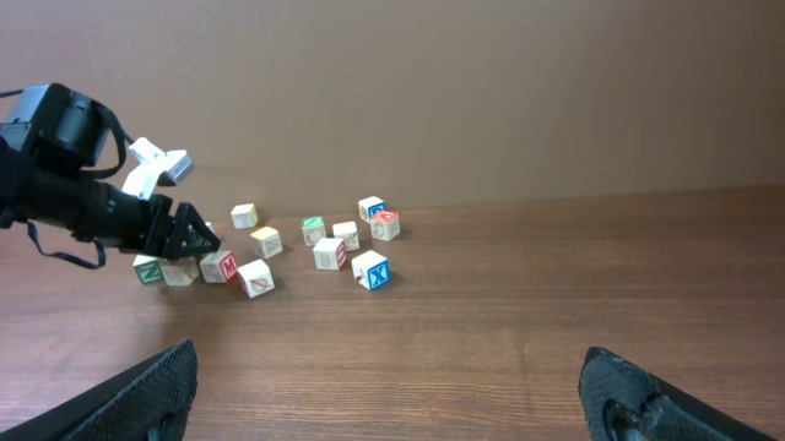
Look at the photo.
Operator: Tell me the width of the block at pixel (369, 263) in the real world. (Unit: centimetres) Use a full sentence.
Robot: The block at pixel (369, 263) is approximately 3.9 centimetres in width.
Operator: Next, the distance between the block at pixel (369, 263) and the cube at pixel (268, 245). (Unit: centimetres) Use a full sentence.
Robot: distance from the block at pixel (369, 263) to the cube at pixel (268, 245) is roughly 17.3 centimetres
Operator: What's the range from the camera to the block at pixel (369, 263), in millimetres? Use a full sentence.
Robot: The block at pixel (369, 263) sits 447 millimetres from the camera.
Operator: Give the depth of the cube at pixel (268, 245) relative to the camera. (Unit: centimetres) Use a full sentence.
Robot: In this image, the depth of the cube at pixel (268, 245) is roughly 54.3 centimetres.
